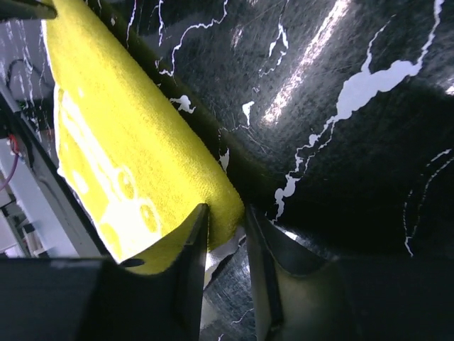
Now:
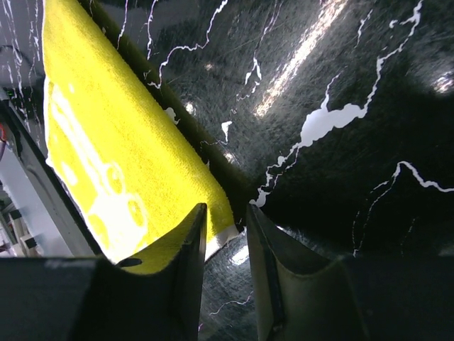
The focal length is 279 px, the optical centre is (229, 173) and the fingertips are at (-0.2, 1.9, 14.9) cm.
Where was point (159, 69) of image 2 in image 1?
[171, 54]
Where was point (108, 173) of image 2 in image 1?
[119, 178]
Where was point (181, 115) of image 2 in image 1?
[196, 102]
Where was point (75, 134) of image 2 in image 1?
[85, 140]
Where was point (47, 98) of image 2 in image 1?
[57, 105]
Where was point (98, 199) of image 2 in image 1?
[110, 207]
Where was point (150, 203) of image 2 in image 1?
[163, 207]
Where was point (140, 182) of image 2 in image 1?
[151, 185]
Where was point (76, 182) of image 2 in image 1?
[88, 191]
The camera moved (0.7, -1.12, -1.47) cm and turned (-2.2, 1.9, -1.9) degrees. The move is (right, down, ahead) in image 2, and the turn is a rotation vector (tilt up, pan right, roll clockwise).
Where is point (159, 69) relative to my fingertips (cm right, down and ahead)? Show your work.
In image 1: (171, 54)
Lens distortion: small
Corrected for the turn = (171, 54) rotated by (2.2, -1.9, 1.9) degrees = (164, 38)
Shift in y = 38 − 69 = -31 px
Pixels from centre = 38 − 173 = -135 px
Depth = (focal length × move down − pixels from centre × move ahead) ÷ shift = (279 × (-1.12) − (-135) × (-1.47)) ÷ (-31) = (-312.48 − 198.45) ÷ (-31) = -510.93 ÷ (-31) = 16.5 cm
Right of the camera = (x − centre x) × depth ÷ focal length = (159 − 229) × 16.5 ÷ 279 = -4.1 cm
Down from the camera = (y − centre y) × depth ÷ focal length = (69 − 173) × 16.5 ÷ 279 = -6.2 cm
From the fingertips = (right, down, depth) − fingertips = (-4.1, -6.2, 16.5) − (-0.2, 1.9, 14.9) = (-3.9, -8.1, 1.6) cm
Between the fingers? no
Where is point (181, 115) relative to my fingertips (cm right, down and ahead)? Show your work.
In image 1: (196, 102)
Lens distortion: small
Corrected for the turn = (196, 102) rotated by (2.2, -1.9, 1.9) degrees = (189, 89)
Shift in y = 89 − 115 = -26 px
Pixels from centre = 89 − 173 = -84 px
Depth = (focal length × move down − pixels from centre × move ahead) ÷ shift = (279 × (-1.12) − (-84) × (-1.47)) ÷ (-26) = (-312.48 − 123.48) ÷ (-26) = -435.96 ÷ (-26) = 16.8 cm
Right of the camera = (x − centre x) × depth ÷ focal length = (181 − 229) × 16.8 ÷ 279 = -2.9 cm
Down from the camera = (y − centre y) × depth ÷ focal length = (115 − 173) × 16.8 ÷ 279 = -3.5 cm
From the fingertips = (right, down, depth) − fingertips = (-2.9, -3.5, 16.8) − (-0.2, 1.9, 14.9) = (-2.7, -5.4, 1.9) cm
Between the fingers? no
